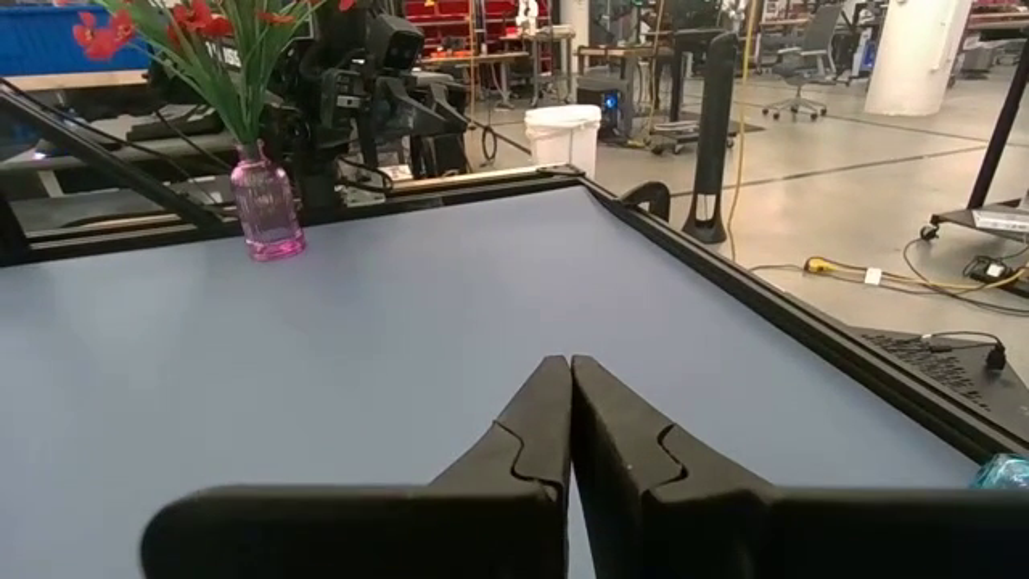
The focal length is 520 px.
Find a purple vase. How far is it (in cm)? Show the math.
Position in the image: (274, 234)
Opposite edges: (249, 145), (279, 257)
Span in the image = √((279 − 249)² + (257 − 145)²) = 116 px
True span ≈ 12.3 cm
Distance = focal length × true span / span in the image = 520 × 12.3 / 116 = 55.1 cm
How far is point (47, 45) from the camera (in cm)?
177.0
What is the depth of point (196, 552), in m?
0.035
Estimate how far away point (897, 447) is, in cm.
29.5
